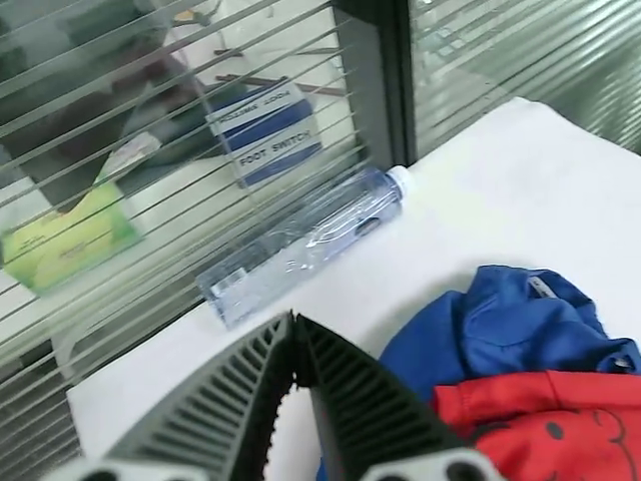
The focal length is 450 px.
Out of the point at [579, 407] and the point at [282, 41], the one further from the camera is the point at [282, 41].
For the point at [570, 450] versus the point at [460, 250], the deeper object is the point at [460, 250].
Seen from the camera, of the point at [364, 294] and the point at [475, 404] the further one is the point at [364, 294].
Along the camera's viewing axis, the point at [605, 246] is 41.1 cm out.
